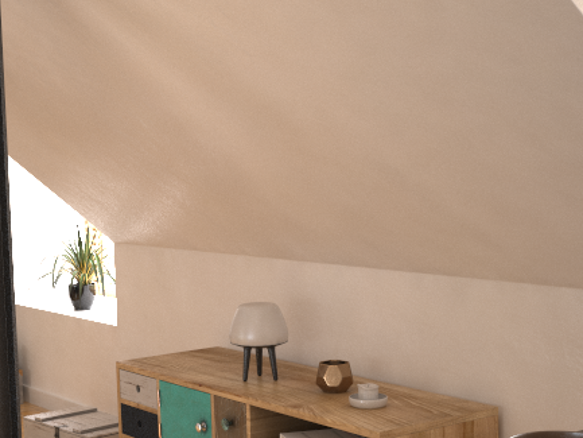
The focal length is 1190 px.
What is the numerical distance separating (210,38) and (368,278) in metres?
1.45

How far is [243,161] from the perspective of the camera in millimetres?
4553

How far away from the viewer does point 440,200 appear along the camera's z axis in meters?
3.99

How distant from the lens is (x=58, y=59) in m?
4.61

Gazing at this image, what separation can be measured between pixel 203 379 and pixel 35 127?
1.48 m

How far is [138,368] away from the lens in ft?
17.0

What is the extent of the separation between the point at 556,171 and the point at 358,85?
2.04 ft

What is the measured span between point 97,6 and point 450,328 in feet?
5.75

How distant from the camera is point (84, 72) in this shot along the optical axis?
459 centimetres

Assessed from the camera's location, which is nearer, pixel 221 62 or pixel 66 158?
pixel 221 62

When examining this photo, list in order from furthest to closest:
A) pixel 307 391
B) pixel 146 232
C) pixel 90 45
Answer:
pixel 146 232 → pixel 307 391 → pixel 90 45

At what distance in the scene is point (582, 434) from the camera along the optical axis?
234 cm

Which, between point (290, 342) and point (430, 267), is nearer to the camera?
point (430, 267)

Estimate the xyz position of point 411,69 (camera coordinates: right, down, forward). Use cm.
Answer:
(33, -41, 337)

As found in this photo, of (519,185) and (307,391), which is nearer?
(519,185)

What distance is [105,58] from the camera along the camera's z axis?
4.37 m

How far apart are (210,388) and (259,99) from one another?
52.1 inches

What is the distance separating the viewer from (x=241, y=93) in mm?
4044

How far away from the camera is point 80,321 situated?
22.5ft

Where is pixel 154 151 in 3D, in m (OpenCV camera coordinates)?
(-0.57, -0.28, 4.95)

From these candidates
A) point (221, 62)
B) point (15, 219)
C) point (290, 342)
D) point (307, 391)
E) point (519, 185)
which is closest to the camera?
point (519, 185)

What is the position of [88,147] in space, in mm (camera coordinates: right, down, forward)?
(-917, -323, 5334)

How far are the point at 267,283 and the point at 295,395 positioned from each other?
93cm
